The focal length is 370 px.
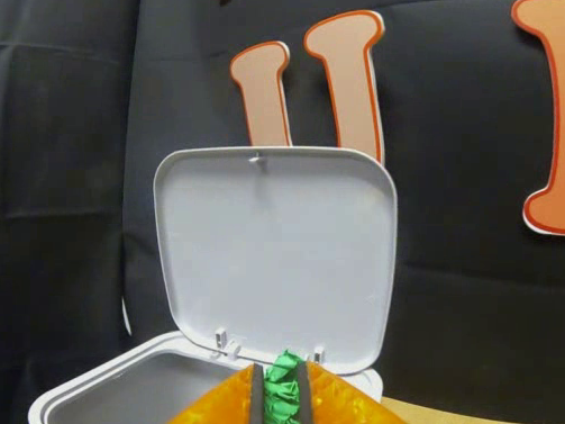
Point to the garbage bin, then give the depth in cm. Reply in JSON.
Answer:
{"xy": [84, 394], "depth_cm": 20.3}

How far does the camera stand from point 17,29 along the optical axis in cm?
58.0

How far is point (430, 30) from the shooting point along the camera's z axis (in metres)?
0.362

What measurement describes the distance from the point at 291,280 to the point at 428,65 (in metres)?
0.328

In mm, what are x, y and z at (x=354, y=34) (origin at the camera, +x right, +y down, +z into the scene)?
(96, -260, 407)

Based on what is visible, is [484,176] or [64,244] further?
[64,244]

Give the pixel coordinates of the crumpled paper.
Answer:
(282, 386)

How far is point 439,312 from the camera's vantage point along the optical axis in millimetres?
430

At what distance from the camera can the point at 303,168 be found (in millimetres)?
249

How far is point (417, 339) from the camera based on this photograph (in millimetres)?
463

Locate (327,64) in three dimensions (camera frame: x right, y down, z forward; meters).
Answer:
(0.063, -0.224, 0.443)

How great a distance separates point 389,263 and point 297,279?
71 mm

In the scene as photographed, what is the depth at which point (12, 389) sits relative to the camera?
28.24 inches

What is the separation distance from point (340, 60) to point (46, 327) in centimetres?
95.6

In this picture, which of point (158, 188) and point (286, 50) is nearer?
point (158, 188)

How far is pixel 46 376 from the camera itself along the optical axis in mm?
759

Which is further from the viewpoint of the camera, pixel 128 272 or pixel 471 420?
pixel 128 272

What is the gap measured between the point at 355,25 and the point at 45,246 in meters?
0.811

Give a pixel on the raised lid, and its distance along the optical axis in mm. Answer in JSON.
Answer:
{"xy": [275, 259], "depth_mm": 273}

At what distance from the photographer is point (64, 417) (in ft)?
0.598
